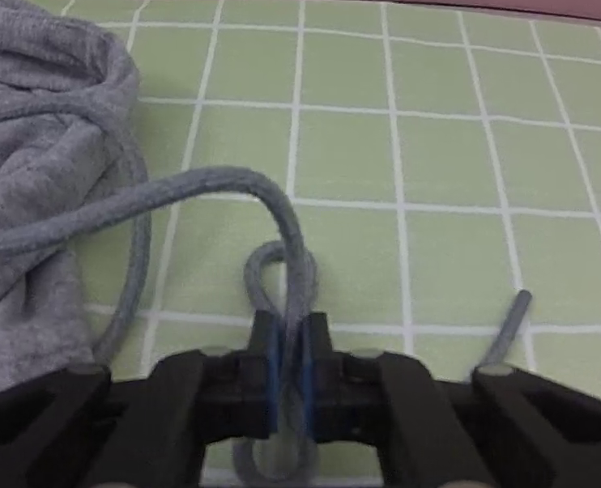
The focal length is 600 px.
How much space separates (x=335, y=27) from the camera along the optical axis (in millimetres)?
260

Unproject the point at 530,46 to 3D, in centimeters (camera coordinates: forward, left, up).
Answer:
(26.1, -11.0, 9.2)

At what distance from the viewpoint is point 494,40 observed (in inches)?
10.31

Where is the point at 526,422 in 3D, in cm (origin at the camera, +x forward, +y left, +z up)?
(7.3, -2.9, -2.4)

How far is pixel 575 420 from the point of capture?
3.04 inches

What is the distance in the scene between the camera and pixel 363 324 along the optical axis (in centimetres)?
18.0

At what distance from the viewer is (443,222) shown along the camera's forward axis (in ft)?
0.665

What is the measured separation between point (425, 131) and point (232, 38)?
9.6cm

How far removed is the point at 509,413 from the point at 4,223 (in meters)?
0.134

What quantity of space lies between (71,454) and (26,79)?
186mm

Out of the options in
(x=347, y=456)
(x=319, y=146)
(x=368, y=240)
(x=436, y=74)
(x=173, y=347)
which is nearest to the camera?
(x=347, y=456)

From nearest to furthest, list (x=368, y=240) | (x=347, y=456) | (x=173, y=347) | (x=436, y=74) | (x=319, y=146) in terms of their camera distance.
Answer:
(x=347, y=456), (x=173, y=347), (x=368, y=240), (x=319, y=146), (x=436, y=74)

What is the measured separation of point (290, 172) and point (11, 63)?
120mm

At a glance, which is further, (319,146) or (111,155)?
(319,146)

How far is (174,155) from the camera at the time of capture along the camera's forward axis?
21.6 cm

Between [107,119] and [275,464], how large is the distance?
11.3 centimetres

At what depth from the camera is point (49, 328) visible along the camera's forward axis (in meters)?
0.149

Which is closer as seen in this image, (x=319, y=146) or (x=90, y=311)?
(x=90, y=311)

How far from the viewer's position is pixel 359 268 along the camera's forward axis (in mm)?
192

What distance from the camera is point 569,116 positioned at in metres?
0.235

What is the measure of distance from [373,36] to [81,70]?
129 mm

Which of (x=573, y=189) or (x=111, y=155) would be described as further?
(x=573, y=189)

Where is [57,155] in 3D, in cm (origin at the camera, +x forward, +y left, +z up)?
(16.8, 7.2, 2.5)
